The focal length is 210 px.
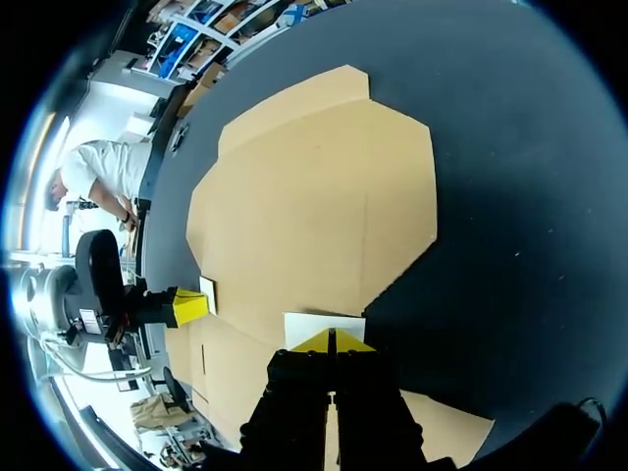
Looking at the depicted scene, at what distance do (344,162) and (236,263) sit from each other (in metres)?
0.118

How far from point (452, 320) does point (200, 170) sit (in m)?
0.328

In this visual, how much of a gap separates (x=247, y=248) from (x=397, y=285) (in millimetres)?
116

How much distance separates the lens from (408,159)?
95 mm

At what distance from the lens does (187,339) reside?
0.704ft

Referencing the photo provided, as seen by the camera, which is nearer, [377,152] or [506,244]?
[506,244]

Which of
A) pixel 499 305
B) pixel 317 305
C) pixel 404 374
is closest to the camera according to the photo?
pixel 499 305

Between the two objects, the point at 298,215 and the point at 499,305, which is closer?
the point at 499,305

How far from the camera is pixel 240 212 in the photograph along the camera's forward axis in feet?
0.542

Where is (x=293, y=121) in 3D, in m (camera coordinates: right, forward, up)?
(-0.029, 0.144, 0.108)

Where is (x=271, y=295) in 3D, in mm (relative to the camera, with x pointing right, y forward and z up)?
(-41, 139, -31)

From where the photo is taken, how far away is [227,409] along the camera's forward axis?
171 mm

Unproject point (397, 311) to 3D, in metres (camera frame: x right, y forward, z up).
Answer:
(0.034, 0.096, -0.030)

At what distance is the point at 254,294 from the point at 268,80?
0.817 feet

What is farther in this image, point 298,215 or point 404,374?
point 298,215

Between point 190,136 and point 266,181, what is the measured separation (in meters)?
0.349

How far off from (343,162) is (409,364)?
0.120m

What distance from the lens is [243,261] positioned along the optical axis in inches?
6.21

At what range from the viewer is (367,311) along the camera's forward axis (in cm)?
10.4

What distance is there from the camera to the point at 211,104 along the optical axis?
287mm

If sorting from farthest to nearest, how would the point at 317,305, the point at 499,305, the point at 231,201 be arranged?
the point at 231,201 > the point at 317,305 > the point at 499,305

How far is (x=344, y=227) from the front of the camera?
113 mm

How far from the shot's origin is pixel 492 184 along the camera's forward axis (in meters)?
0.074
